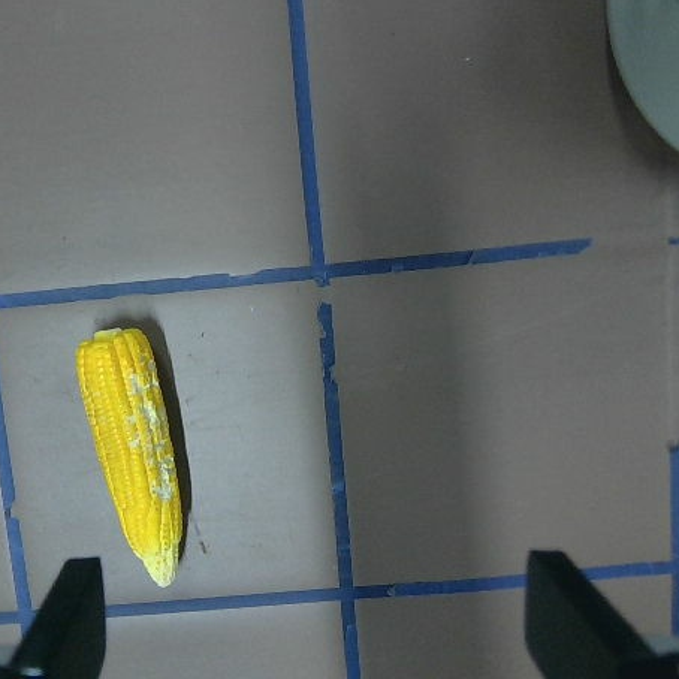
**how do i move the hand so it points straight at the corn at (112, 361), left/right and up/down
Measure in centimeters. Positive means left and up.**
10.3, 0.3

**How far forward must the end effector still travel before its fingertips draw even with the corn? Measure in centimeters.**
28.3

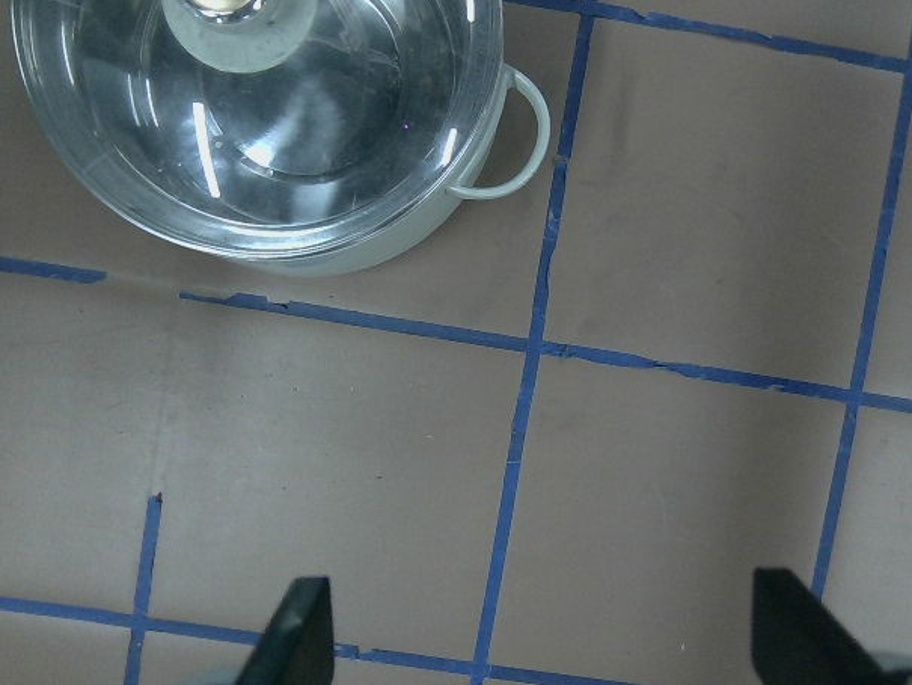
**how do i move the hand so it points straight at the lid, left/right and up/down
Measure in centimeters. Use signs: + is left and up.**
14.5, 16.2

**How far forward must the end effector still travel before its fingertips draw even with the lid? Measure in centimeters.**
25.7

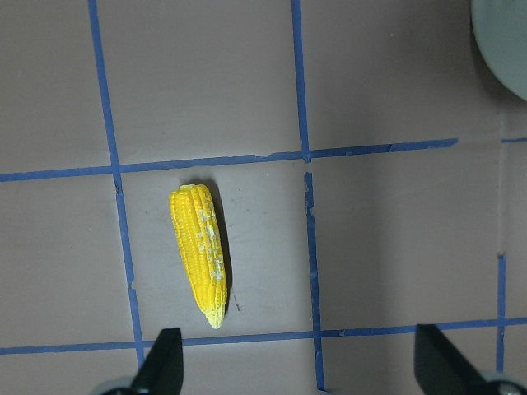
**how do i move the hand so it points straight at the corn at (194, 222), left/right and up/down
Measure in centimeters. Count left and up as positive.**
9.4, 0.1

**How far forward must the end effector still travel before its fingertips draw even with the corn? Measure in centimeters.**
27.9

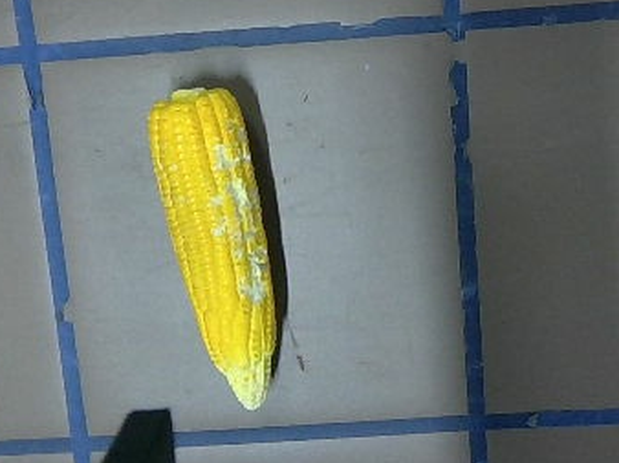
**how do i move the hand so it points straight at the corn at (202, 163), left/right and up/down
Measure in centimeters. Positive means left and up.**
9.4, 0.6

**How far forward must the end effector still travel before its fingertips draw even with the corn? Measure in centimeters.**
27.9

